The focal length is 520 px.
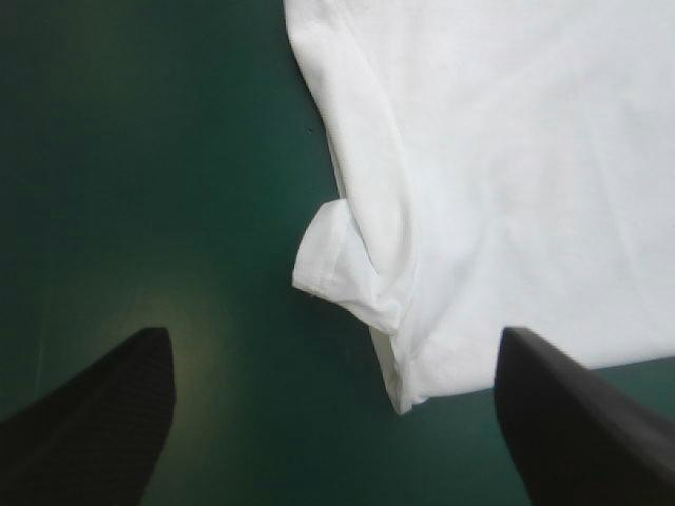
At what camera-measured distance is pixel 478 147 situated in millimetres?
303

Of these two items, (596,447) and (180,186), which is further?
(180,186)

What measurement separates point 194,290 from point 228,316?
2.6cm

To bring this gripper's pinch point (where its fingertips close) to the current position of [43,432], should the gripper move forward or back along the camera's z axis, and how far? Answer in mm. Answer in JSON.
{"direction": "back", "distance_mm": 45}

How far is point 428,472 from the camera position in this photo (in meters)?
0.288

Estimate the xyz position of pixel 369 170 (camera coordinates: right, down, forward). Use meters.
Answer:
(0.020, -0.032, 0.290)

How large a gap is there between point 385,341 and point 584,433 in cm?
20.0

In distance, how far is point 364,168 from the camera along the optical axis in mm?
289

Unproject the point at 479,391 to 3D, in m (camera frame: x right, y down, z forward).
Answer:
(0.081, 0.091, 0.291)

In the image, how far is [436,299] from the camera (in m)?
0.281

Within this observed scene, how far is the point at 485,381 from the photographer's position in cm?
28.6

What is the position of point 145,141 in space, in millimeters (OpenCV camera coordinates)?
(-116, -53, 324)

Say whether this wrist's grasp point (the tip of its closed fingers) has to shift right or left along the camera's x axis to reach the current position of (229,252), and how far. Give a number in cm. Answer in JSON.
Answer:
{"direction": "left", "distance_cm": 6.4}

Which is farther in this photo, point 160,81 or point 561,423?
point 160,81

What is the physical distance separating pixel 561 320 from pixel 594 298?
0.021 m

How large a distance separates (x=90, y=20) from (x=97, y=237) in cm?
14.0

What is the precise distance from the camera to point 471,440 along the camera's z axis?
289mm

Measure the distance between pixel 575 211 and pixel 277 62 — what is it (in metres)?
0.195

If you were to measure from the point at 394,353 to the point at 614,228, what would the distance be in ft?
0.469

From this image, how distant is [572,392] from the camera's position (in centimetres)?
8.8

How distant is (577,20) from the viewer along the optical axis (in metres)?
0.308

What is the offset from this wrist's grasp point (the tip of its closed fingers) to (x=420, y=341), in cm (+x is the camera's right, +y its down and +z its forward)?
(4.4, 2.8, 15.4)

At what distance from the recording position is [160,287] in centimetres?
31.3

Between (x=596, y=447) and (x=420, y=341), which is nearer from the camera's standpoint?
(x=596, y=447)

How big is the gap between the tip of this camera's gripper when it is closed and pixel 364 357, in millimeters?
184
